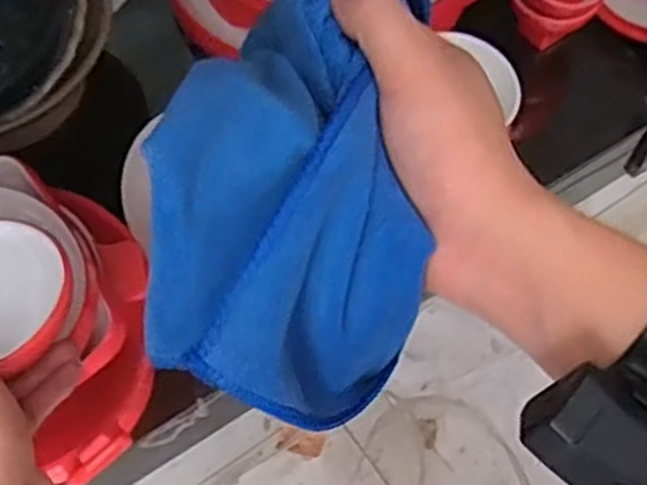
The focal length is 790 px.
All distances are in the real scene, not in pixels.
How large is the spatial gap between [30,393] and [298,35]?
0.261 metres

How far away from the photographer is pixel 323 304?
299 mm

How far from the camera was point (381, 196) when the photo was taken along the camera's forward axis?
0.302 metres

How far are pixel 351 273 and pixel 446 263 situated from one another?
1.51 inches

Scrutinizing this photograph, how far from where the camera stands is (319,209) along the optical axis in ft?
0.933

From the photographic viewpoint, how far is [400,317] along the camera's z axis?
0.316 m

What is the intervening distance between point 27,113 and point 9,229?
26.3 centimetres

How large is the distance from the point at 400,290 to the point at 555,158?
685 mm

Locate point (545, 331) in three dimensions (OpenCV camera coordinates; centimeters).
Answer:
(8.3, 3.4, 29.7)

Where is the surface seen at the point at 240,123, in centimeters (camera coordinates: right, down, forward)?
(-2.9, -4.1, 27.8)

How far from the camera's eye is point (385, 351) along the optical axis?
0.320 m

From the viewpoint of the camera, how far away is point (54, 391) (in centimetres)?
44.7

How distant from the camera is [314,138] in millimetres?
287

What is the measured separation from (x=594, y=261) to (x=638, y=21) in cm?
60.9

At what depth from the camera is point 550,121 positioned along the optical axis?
3.054ft

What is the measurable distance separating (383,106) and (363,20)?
0.034 metres

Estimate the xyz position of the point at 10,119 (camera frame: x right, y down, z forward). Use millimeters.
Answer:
(-276, -107, 692)

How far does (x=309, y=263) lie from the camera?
0.290m
